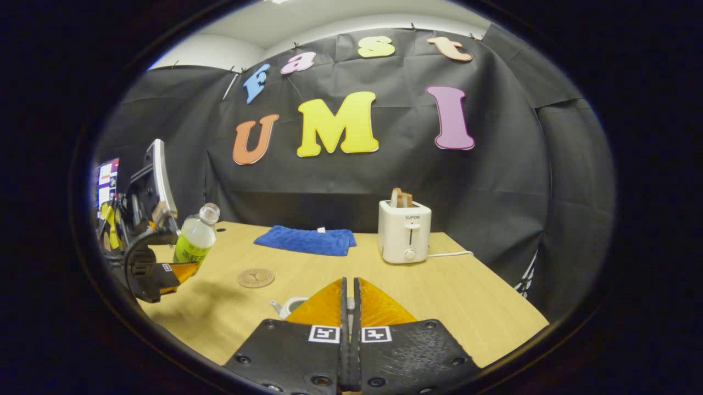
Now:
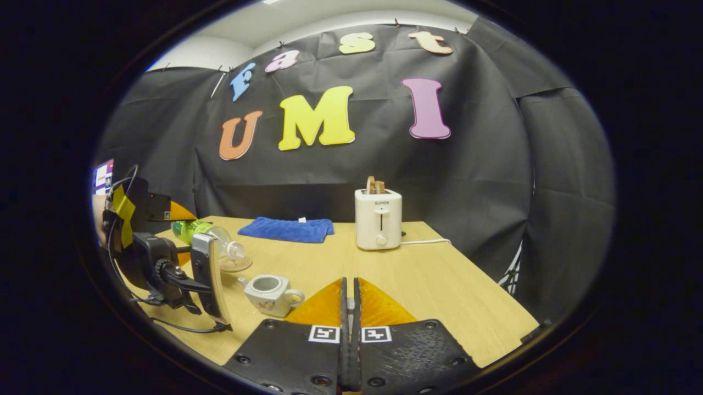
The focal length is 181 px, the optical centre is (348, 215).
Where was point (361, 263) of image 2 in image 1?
[388, 276]
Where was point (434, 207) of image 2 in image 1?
[456, 219]
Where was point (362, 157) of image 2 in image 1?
[386, 167]
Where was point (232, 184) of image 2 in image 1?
[247, 189]
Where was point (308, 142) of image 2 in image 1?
[329, 150]
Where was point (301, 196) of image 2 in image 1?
[321, 205]
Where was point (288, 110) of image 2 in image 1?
[307, 115]
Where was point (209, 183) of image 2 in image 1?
[221, 188]
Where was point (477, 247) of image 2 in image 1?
[496, 258]
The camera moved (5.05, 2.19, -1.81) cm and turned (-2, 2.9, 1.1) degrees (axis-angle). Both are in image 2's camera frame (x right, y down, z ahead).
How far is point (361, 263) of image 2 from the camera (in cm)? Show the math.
In image 1: (388, 276)
Lens distortion: too large to triangulate
Depth by eye: about 41.7 cm
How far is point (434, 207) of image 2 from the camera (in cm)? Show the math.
In image 1: (456, 219)
Lens distortion: too large to triangulate
Depth by eye: about 67.4 cm
